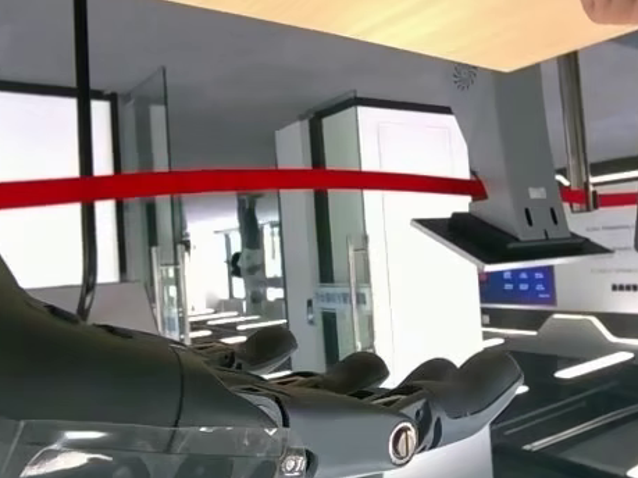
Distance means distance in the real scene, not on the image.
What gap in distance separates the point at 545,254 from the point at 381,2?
1099mm

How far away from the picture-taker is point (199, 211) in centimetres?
667.9

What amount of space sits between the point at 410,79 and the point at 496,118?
2.08m

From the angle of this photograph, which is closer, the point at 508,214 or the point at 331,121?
the point at 508,214

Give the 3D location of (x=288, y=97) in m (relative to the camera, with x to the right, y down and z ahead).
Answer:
(-0.180, -0.866, 3.683)

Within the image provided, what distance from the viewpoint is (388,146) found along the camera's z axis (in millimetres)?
3874

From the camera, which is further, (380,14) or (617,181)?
(617,181)

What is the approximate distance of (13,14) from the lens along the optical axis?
2362 mm

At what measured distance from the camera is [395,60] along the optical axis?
3.11 m

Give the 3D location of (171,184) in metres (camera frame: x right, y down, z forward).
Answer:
(-0.284, -0.108, 1.194)

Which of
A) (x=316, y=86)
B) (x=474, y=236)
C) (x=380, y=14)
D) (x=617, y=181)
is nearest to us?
(x=380, y=14)

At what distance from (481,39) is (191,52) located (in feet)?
7.96

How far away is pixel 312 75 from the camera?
3.31 metres

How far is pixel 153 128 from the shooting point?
3256 mm

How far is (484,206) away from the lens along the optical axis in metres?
1.58

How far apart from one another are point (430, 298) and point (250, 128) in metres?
1.76

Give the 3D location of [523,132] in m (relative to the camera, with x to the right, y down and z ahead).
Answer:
(0.542, -0.282, 1.542)

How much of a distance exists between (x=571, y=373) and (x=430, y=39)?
7.85 meters

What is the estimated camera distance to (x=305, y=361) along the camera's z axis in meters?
4.45

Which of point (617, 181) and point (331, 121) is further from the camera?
point (617, 181)

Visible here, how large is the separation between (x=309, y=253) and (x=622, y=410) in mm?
4665

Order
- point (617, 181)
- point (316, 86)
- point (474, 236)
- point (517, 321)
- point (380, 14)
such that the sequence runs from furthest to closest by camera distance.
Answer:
point (517, 321)
point (617, 181)
point (316, 86)
point (474, 236)
point (380, 14)

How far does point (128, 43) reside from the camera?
106.67 inches
